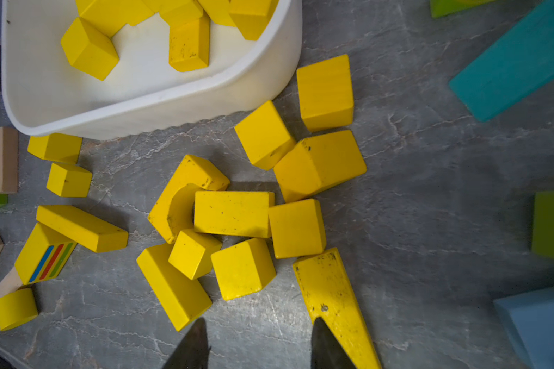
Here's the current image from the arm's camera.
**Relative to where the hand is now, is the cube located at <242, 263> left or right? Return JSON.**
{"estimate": "left"}

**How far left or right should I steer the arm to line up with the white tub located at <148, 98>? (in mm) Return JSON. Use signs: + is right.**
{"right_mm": -63}

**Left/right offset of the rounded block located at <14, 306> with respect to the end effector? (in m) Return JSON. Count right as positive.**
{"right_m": -0.263}

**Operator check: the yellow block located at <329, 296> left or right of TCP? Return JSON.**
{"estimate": "right"}

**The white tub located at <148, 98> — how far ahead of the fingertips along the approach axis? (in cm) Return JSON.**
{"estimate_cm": 8.1}

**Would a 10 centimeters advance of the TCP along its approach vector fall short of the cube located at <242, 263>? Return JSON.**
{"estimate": false}

